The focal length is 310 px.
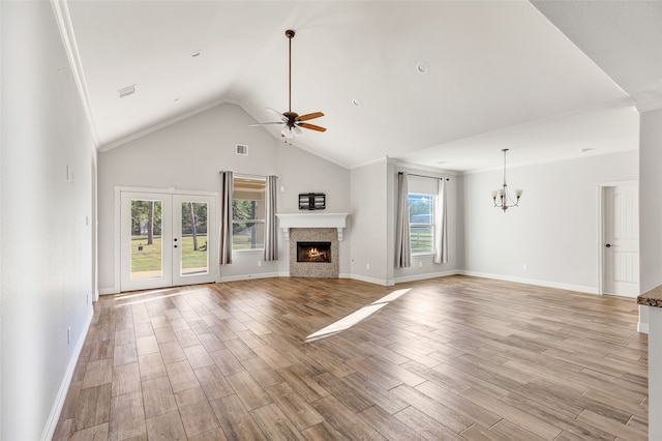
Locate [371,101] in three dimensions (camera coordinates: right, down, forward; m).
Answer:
(0.67, -1.94, 5.14)

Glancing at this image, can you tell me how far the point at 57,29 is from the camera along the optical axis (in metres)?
2.26

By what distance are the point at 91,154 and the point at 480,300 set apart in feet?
21.8

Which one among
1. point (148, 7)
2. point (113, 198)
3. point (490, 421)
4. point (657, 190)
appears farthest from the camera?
point (113, 198)

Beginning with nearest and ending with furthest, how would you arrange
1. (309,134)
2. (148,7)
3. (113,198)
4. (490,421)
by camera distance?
(490,421) < (148,7) < (113,198) < (309,134)

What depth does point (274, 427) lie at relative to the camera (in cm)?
204

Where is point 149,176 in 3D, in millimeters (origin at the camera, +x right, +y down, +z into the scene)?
(-3637, -881, 6297)

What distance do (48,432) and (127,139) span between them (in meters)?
5.52

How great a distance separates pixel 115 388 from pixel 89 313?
2223 millimetres

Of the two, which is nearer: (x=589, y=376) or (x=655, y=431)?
(x=655, y=431)

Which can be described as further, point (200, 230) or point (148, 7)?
point (200, 230)

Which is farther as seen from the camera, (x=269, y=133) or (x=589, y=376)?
(x=269, y=133)

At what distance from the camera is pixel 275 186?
7699 millimetres

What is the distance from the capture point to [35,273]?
1.73 metres

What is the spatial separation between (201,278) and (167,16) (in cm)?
524

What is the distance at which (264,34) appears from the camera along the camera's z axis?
169 inches

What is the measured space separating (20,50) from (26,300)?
1.21 m

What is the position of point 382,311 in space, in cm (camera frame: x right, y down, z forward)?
(78, 137, 477)

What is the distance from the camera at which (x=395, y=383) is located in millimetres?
2596

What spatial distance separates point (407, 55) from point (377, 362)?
143 inches

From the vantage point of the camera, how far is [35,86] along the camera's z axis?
1.72 metres

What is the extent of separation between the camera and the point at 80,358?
3082mm

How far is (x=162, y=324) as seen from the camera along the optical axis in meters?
4.14
